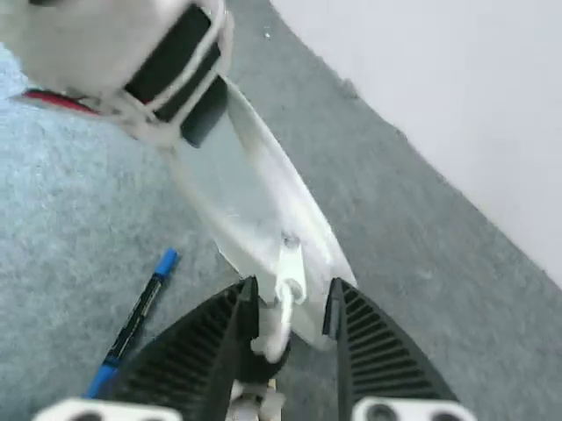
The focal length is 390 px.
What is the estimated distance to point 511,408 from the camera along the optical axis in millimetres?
319

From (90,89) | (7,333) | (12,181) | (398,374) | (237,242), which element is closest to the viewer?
(398,374)

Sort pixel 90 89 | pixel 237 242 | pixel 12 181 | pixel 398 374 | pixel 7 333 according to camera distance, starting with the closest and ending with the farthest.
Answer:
pixel 398 374 < pixel 90 89 < pixel 237 242 < pixel 7 333 < pixel 12 181

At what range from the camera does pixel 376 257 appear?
1.197ft

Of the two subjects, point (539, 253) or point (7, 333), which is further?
point (539, 253)

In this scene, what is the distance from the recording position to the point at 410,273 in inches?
14.35

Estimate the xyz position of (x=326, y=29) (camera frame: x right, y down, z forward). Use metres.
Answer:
(0.049, -0.239, 0.522)

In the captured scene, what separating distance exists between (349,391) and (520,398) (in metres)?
0.323

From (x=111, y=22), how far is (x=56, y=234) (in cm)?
24.1

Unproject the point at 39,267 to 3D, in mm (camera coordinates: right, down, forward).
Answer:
(-180, 40, 286)

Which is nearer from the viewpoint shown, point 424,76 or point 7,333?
point 7,333

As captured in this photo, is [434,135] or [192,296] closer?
[192,296]

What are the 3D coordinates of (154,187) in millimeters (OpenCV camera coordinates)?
(-117, -21, 345)

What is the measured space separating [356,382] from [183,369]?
0.123ft

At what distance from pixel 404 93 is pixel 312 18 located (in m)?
0.173

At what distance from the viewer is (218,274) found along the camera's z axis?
1.041 feet

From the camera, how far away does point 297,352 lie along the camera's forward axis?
29.9cm

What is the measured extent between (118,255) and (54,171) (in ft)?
0.309

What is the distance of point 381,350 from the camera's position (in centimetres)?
9.4

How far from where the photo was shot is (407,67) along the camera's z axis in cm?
45.3

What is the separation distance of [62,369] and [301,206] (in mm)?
204

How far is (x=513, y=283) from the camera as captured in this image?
38.9cm

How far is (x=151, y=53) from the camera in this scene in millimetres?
116
